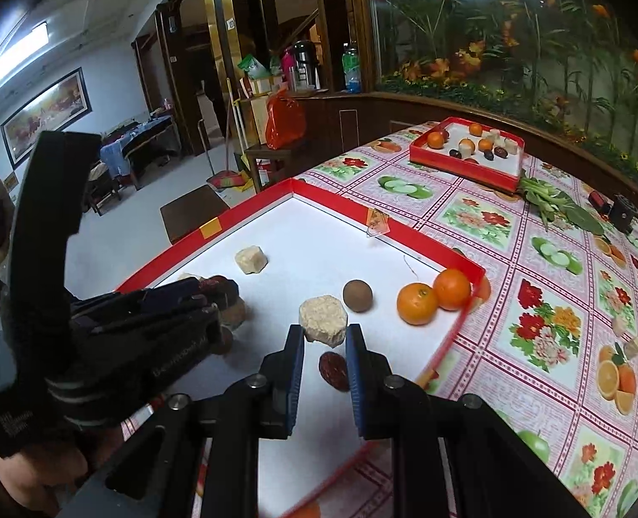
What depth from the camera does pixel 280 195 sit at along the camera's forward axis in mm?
311

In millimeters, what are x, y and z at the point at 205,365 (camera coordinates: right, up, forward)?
(-84, -78, 168)

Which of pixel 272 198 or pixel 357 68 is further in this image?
pixel 357 68

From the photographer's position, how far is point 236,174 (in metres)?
1.999

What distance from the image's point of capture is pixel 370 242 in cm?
25.0

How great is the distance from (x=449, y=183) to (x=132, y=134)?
3.380 m

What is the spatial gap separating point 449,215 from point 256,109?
4.314 ft

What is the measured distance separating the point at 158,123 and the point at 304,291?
3510mm

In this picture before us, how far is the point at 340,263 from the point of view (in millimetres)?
232

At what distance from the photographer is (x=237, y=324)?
0.610 feet

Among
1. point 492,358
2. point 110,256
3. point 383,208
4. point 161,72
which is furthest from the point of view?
point 161,72

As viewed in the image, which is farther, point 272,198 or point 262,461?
point 272,198

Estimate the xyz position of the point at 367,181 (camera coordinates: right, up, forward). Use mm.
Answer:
(68, 110, 351)

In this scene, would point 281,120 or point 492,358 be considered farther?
point 281,120

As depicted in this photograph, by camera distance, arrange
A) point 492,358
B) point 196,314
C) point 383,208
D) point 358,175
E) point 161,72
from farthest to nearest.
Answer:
point 161,72 > point 358,175 > point 383,208 > point 492,358 > point 196,314

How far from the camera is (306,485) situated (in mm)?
106

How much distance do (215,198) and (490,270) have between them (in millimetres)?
954

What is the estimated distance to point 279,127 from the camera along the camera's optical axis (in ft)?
4.009

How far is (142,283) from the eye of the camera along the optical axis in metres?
0.219

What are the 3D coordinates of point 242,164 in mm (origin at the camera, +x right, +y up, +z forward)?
(-648, 806, 2025)

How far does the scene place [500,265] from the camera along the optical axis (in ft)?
0.701

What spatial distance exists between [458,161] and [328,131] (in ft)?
3.733

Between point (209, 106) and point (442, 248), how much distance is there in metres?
4.074
